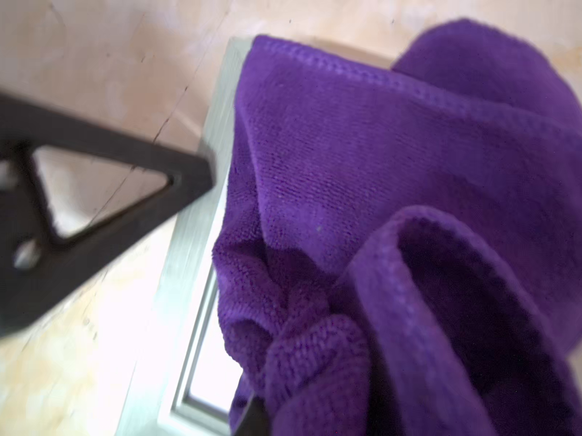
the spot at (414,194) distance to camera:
8.4 cm
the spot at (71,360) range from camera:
14.7 cm
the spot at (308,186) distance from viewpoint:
8.9 cm
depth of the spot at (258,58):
10.1 cm
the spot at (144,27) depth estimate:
15.5 cm
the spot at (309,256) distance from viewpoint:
8.7 cm
